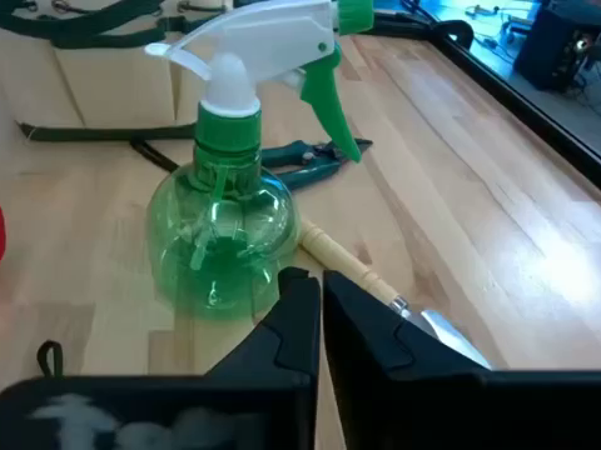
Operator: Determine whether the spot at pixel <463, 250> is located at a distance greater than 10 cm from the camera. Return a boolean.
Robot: true
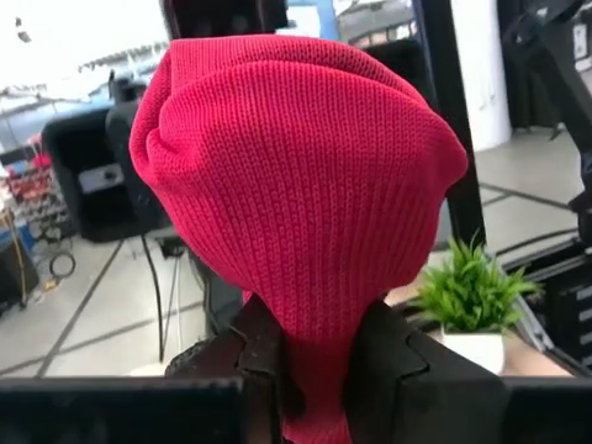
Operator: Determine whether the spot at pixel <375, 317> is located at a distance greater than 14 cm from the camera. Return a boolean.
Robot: false
